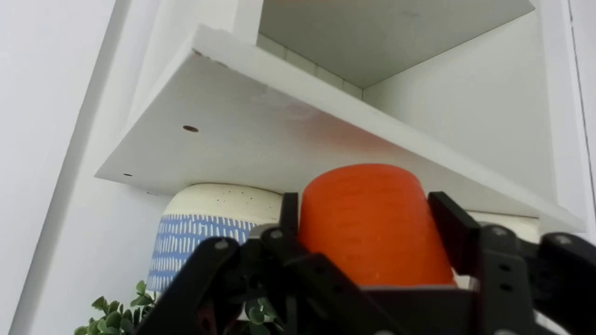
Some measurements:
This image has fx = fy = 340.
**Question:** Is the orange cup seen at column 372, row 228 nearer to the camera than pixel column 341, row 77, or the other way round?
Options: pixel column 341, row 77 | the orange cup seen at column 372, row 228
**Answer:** the orange cup seen at column 372, row 228

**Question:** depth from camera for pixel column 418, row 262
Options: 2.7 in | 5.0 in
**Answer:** 5.0 in

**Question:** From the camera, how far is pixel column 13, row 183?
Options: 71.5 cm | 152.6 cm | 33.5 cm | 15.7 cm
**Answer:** 33.5 cm

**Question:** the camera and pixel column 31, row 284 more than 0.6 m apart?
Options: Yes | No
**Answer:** No

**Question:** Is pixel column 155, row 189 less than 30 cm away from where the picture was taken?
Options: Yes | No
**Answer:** No

